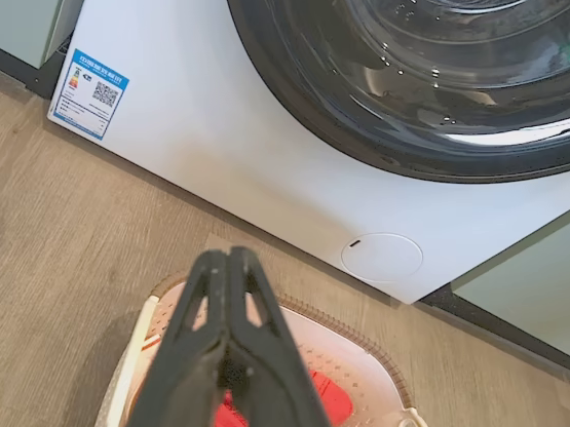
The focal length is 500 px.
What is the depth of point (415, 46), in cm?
49.6
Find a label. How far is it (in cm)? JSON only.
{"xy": [89, 94], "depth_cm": 60.4}
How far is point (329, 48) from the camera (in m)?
0.489
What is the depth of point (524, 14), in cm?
46.4
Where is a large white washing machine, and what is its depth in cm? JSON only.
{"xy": [409, 33], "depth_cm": 49.0}
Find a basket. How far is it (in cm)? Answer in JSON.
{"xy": [340, 354], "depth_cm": 52.5}
